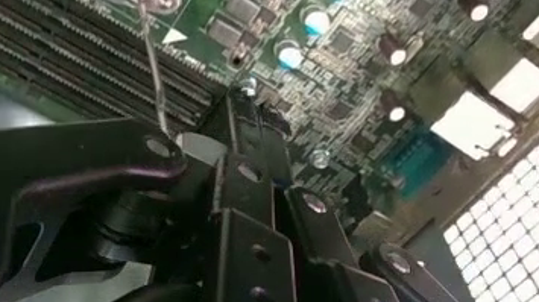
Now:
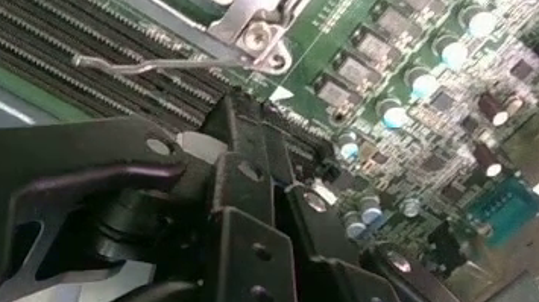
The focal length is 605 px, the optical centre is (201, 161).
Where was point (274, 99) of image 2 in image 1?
[167, 42]
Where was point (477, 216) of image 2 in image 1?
[390, 167]
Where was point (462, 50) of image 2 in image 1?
out of view
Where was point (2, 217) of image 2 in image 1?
on the gripper
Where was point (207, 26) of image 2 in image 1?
out of view
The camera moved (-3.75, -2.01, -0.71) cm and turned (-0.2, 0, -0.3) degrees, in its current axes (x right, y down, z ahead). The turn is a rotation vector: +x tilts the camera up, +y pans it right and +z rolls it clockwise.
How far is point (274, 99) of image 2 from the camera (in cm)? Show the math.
Match in image 1: (167, 42)
Lens distortion: small
With the camera's turn undone = (167, 42) rotated by (0.2, 0, 0.3) degrees = (168, 40)
Parallax in x = 168 - 274 = -106 px
Pixels from centre = 168 - 201 = -33 px
Depth = (focal length · move right - pixels from centre · move ahead) / parallax = (605 · (-3.75) - (-33) · (-0.71)) / (-106) = (-2268.75 - 23.43) / (-106) = -2292.18 / (-106) = 21.6 cm
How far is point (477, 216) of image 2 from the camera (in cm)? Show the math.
Match in image 1: (390, 167)
Lens distortion: small
With the camera's turn undone = (390, 167) rotated by (0.2, 0, 0.3) degrees = (390, 166)
Parallax in x = 390 - 477 = -87 px
Pixels from centre = 390 - 201 = 189 px
Depth = (focal length · move right - pixels from centre · move ahead) / parallax = (605 · (-3.75) - 189 · (-0.71)) / (-87) = (-2268.75 - (-134.19)) / (-87) = -2134.56 / (-87) = 24.5 cm
